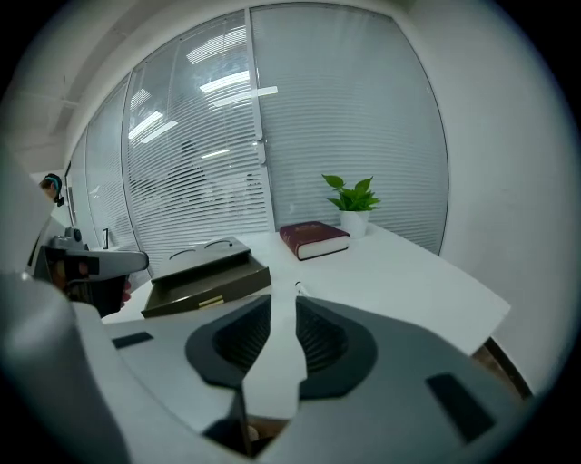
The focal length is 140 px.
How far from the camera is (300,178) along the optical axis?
58.0 cm

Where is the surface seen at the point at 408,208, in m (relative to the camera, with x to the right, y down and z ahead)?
(0.639, -0.116, 0.578)

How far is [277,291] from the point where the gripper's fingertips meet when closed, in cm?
15.2

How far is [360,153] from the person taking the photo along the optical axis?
0.528 metres

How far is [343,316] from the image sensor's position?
6.8cm

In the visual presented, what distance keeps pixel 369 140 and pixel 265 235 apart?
2.157ft

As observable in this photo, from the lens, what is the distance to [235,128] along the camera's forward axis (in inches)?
20.55

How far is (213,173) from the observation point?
585 millimetres

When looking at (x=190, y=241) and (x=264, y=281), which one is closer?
(x=264, y=281)

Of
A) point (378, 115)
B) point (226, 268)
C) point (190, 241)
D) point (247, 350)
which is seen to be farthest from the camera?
point (190, 241)

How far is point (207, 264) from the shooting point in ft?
0.904

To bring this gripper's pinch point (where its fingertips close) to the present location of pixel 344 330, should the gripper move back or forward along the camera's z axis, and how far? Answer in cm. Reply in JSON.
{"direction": "back", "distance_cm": 5.1}

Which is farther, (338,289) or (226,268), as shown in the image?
(226,268)

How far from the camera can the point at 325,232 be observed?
0.400 meters

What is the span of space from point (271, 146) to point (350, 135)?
359 millimetres

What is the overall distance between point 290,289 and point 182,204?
0.741m

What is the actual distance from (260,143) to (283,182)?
0.199 m

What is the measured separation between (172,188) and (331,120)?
2.882 feet

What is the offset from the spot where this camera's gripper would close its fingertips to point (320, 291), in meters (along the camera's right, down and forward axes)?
(0.065, 0.056, 0.125)

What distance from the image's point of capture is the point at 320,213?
61.8 centimetres

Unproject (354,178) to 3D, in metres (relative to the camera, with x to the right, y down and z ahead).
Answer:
(0.303, -0.236, 0.563)

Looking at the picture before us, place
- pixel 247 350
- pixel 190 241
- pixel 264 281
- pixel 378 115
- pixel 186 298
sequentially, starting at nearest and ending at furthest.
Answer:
pixel 247 350
pixel 186 298
pixel 264 281
pixel 378 115
pixel 190 241

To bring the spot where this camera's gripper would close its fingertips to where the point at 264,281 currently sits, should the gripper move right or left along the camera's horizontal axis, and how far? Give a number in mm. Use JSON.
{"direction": "left", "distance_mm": 38}

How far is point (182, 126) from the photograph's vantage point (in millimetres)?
514

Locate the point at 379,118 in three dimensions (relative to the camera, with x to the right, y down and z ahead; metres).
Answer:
(0.441, -0.540, 0.468)

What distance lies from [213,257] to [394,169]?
817 millimetres

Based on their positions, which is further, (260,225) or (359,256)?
(260,225)
